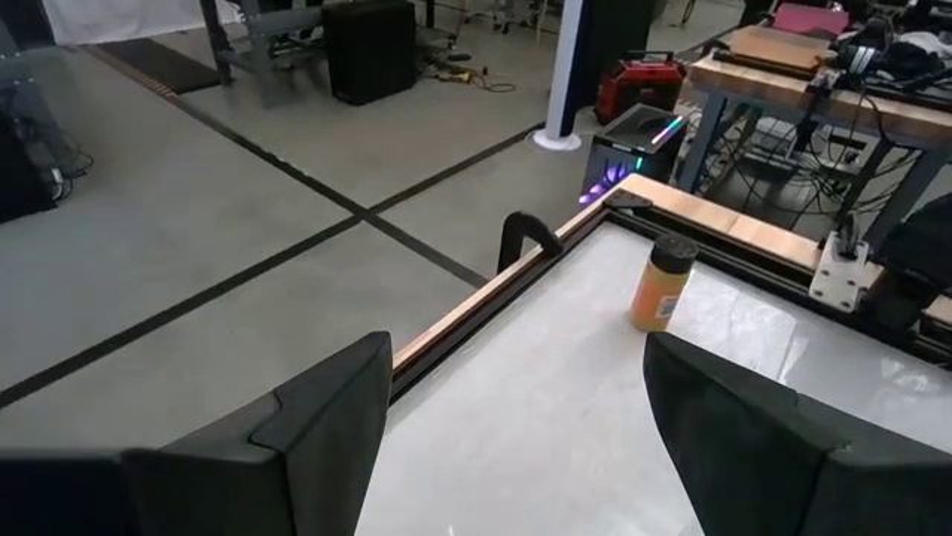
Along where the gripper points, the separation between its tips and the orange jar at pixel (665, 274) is 38.9 centimeters.
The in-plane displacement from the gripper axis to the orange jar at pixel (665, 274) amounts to 18.9 centimeters right and 12.3 centimeters down.
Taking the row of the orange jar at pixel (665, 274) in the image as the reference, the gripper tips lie below it.
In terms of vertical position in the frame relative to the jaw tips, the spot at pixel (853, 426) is further down.
